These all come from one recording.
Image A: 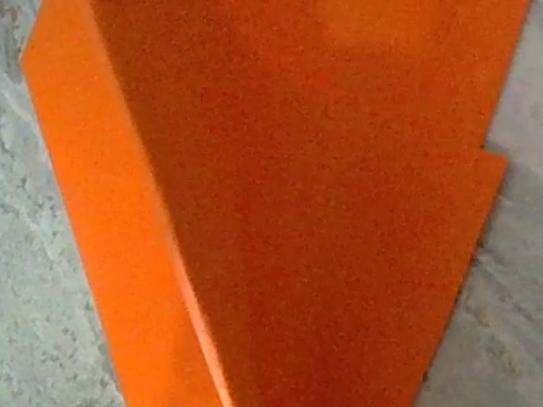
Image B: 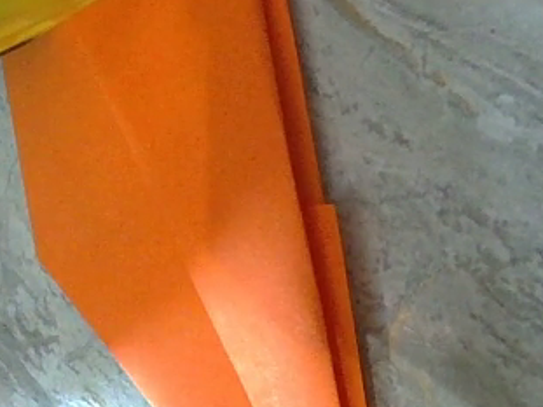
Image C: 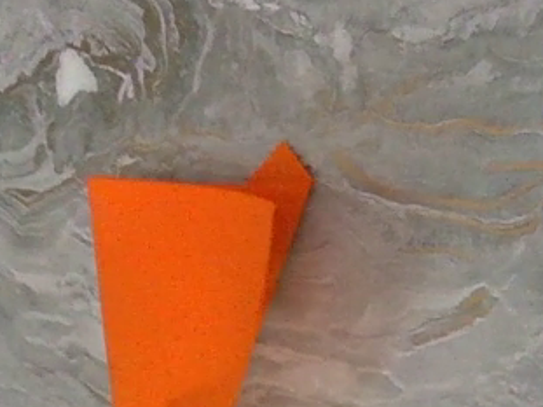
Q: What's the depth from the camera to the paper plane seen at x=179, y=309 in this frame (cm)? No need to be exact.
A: Seen from the camera, the paper plane seen at x=179, y=309 lies at a depth of 19 cm.
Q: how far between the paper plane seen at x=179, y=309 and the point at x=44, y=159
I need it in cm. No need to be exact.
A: The paper plane seen at x=179, y=309 and the point at x=44, y=159 sit about 9 cm from each other.
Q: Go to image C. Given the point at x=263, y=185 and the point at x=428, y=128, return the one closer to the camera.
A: Between the point at x=428, y=128 and the point at x=263, y=185, the nearer to the camera turns out to be the point at x=428, y=128.
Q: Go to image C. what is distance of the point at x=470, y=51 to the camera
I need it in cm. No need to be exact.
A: Looking through the camera, the point at x=470, y=51 is about 15 cm away.
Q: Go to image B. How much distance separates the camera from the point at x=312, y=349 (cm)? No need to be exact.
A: The point at x=312, y=349 has a depth from the camera of 12 cm.
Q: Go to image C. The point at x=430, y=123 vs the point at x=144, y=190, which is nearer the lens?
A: Checking the point at x=430, y=123 against the point at x=144, y=190, the one with less depth is the point at x=430, y=123.
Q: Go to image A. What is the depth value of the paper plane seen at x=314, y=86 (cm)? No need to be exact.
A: The estimated depth of the paper plane seen at x=314, y=86 from the camera is 10 cm.
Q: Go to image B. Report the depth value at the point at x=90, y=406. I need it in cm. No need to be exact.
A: The camera is separated from the point at x=90, y=406 by 18 cm.
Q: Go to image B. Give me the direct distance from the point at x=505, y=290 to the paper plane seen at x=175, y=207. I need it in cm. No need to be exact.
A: The actual distance between the point at x=505, y=290 and the paper plane seen at x=175, y=207 is close to 7 cm.
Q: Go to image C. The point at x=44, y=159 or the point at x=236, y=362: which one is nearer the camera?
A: Between the point at x=44, y=159 and the point at x=236, y=362, the one closer to the camera is the point at x=236, y=362.
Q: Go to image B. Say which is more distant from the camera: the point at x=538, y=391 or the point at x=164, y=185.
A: Measured from the camera, the farther of the point at x=538, y=391 and the point at x=164, y=185 is the point at x=164, y=185.
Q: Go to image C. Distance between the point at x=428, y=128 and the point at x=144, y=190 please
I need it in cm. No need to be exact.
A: Going straight from the point at x=428, y=128 to the point at x=144, y=190 covers 8 cm.
